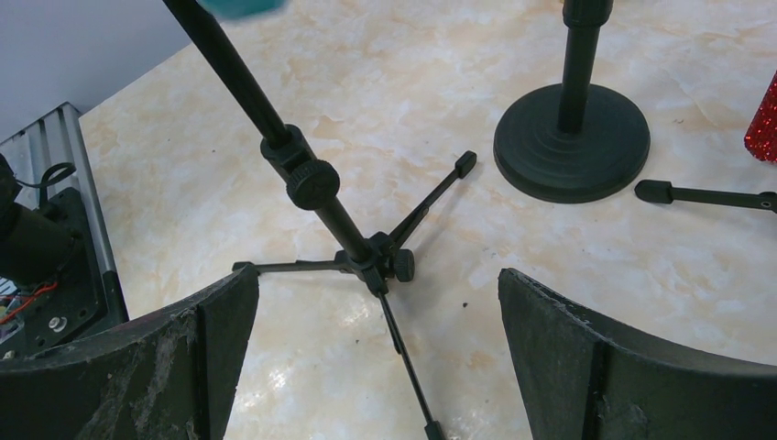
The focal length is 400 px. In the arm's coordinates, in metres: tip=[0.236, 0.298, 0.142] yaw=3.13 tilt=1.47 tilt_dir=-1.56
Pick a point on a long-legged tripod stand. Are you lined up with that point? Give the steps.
Long-legged tripod stand: pixel (373, 257)
Going straight down, the gripper lands at: (433, 366)
Error right in the image ~ -0.027 m
Error up in the image ~ 0.057 m
Image right, in the arm's axes = (cos(yaw), sin(yaw)) = (cos(3.13), sin(3.13)) = (-1.000, 0.012)
Image up, in the arm's axes = (-sin(yaw), cos(yaw)) = (-0.012, -1.000)
Move = error right * image right + error up * image up = -0.027 * (-1.000, 0.012) + 0.057 * (-0.012, -1.000) = (0.026, -0.057) m
Goal = tip + move = (0.236, 0.298) + (0.026, -0.057) = (0.262, 0.241) m
Distance to move = sqrt(0.026**2 + (-0.057)**2) = 0.063 m
Lined up (within 0.02 m)? 0.063 >= 0.02, so no
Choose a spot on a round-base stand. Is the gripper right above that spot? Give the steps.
Round-base stand: pixel (570, 169)
Going straight down, the gripper lands at: (433, 366)
Error right in the image ~ 0.111 m
Error up in the image ~ 0.122 m
Image right, in the arm's axes = (cos(yaw), sin(yaw)) = (cos(3.13), sin(3.13)) = (-1.000, 0.012)
Image up, in the arm's axes = (-sin(yaw), cos(yaw)) = (-0.012, -1.000)
Move = error right * image right + error up * image up = 0.111 * (-1.000, 0.012) + 0.122 * (-0.012, -1.000) = (-0.112, -0.121) m
Goal = tip + move = (0.236, 0.298) + (-0.112, -0.121) = (0.124, 0.177) m
Distance to move = sqrt((-0.112)**2 + (-0.121)**2) = 0.165 m
Lined up (within 0.02 m)? 0.165 >= 0.02, so no
